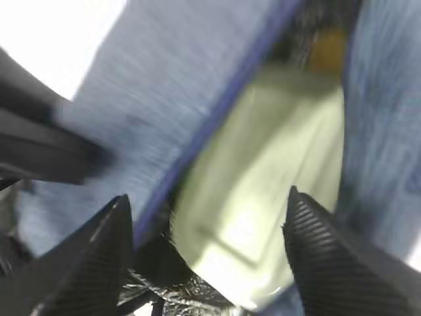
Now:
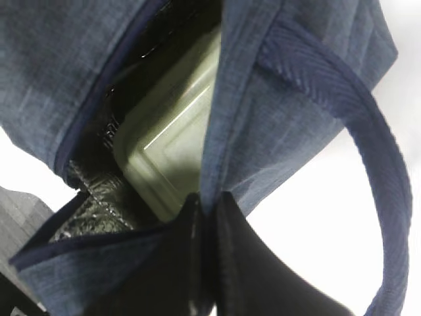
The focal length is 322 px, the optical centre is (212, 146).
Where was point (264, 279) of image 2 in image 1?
on the gripper
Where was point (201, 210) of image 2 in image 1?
on the gripper
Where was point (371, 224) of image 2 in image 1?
out of view
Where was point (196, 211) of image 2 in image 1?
on the gripper
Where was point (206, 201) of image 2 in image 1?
on the gripper
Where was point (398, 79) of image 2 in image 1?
out of view
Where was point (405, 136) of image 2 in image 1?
out of view
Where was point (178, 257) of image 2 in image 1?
on the gripper
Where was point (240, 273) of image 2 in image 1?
on the gripper
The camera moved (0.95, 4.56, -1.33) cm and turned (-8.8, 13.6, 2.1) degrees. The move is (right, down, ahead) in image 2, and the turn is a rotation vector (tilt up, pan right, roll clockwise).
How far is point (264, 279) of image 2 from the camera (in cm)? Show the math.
In image 1: it moves with the camera, so can't triangulate
Estimated depth ≈ 6.8 cm
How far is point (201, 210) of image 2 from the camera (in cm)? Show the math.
In image 1: it moves with the camera, so can't triangulate
Estimated depth ≈ 10.2 cm
